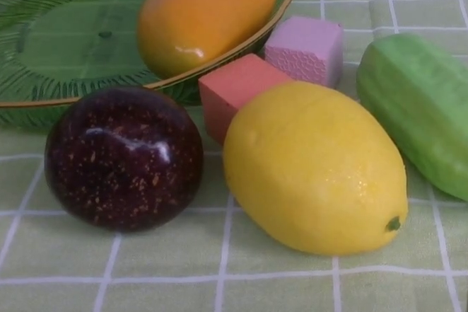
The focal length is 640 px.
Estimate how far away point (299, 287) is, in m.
0.276
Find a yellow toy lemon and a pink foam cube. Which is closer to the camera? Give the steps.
Yellow toy lemon: pixel (314, 163), depth: about 25.6 cm
Pink foam cube: pixel (304, 46), depth: about 35.2 cm
Depths: 25.6 < 35.2
Answer: yellow toy lemon
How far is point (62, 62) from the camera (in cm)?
40.2
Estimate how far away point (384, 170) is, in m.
0.266
